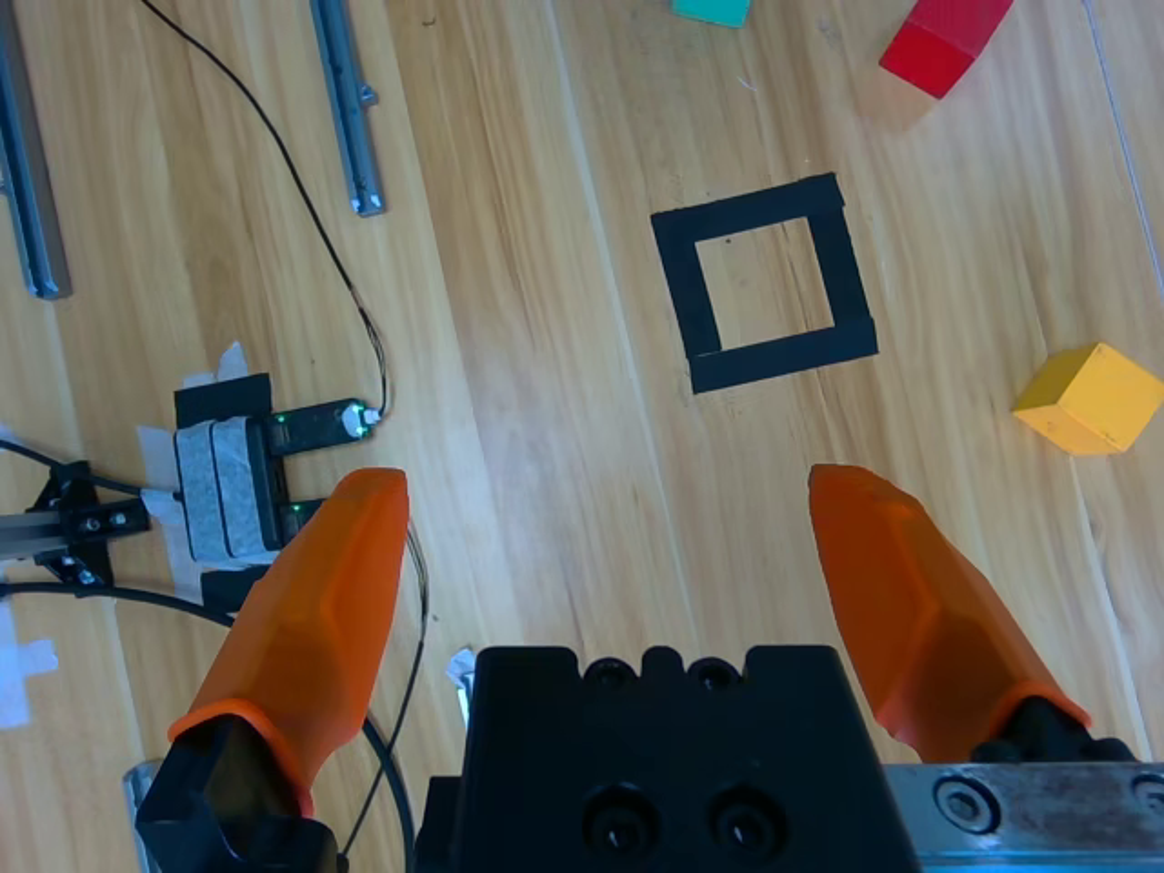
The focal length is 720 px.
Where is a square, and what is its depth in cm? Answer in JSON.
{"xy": [744, 206], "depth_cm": 38.9}
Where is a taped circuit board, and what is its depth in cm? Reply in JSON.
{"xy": [235, 481], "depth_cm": 37.6}
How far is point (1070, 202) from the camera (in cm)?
38.1
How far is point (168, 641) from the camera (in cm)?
39.6
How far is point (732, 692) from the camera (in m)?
0.08
